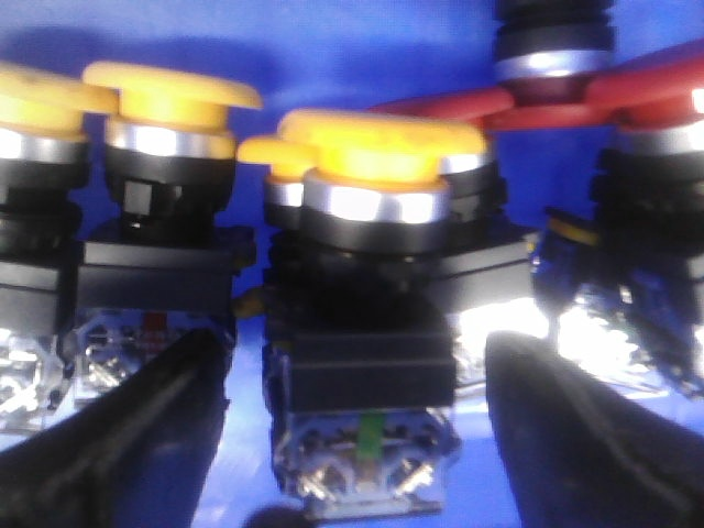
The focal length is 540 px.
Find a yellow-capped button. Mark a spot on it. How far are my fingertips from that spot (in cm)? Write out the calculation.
Where the fingertips would meet: pixel (350, 396), depth: about 11.6 cm
Yellow-capped button: pixel (157, 96), depth: about 10.5 cm
Forward = object depth - fingertip depth = 10.5 - 11.6 = -1.1 cm
Right of the fingertips: about -3.7 cm
Down from the fingertips: about -6.1 cm
Distance = sqrt(forward^2 + right^2 + down^2) = sqrt((-1.1)^2 + (-3.7)^2 + (-6.1)^2) = 7.2 cm
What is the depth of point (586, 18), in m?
0.125
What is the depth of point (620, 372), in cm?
13.8
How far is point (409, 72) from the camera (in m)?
0.148
